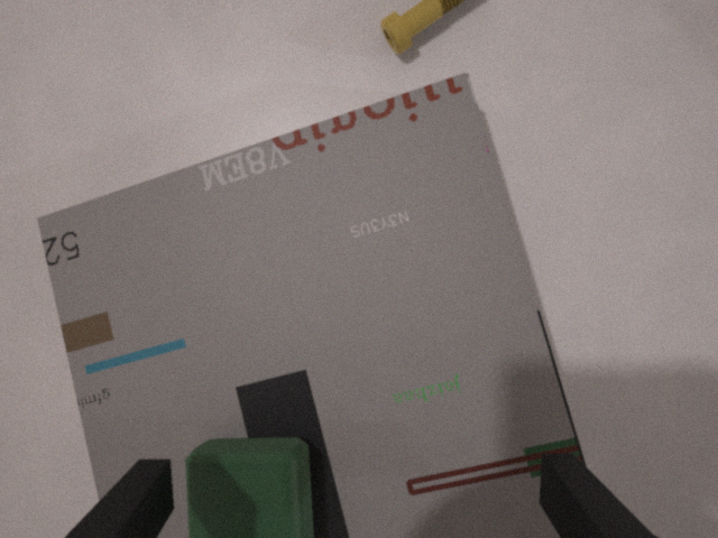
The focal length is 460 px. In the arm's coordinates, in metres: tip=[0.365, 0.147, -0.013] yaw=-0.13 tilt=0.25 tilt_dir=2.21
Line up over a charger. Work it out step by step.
Charger: pixel (249, 489)
Spot straight below the gripper: (369, 450)
Offset right in the picture ≈ -0.030 m
Offset up in the picture ≈ -0.006 m
Picture right, in the arm's axes = (cos(yaw), sin(yaw)) = (cos(-0.13), sin(-0.13)) = (0.992, -0.130)
Picture up, in the arm's axes = (-sin(yaw), cos(yaw)) = (0.130, 0.992)
Move = offset right * picture right + offset up * picture up = -0.030 * (0.992, -0.130) + (-0.006) * (0.130, 0.992) = (-0.031, -0.002) m
Target = tip + move = (0.365, 0.147) + (-0.031, -0.002) = (0.334, 0.145) m
Length of the move = sqrt((-0.031)^2 + (-0.002)^2) = 0.031 m
Lined up already (within 0.02 m)? 0.031 >= 0.02, so no
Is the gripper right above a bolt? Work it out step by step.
Bolt: pixel (413, 21)
Spot straight below the gripper: (369, 450)
Offset right in the picture ≈ 0.014 m
Offset up in the picture ≈ 0.136 m
Picture right, in the arm's axes = (cos(yaw), sin(yaw)) = (cos(-0.13), sin(-0.13)) = (0.992, -0.130)
Picture up, in the arm's axes = (-sin(yaw), cos(yaw)) = (0.130, 0.992)
Move = offset right * picture right + offset up * picture up = 0.014 * (0.992, -0.130) + 0.136 * (0.130, 0.992) = (0.032, 0.133) m
Target = tip + move = (0.365, 0.147) + (0.032, 0.133) = (0.397, 0.280) m
Length of the move = sqrt(0.032^2 + 0.133^2) = 0.137 m
Lined up (within 0.02 m)? 0.137 >= 0.02, so no
